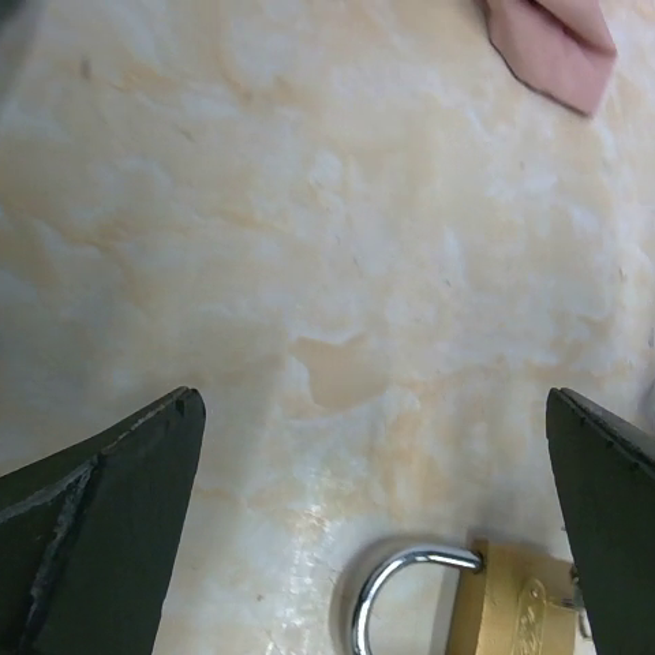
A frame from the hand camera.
jaw tip to the padlock at pixel (519, 599) distance: 0.127 metres
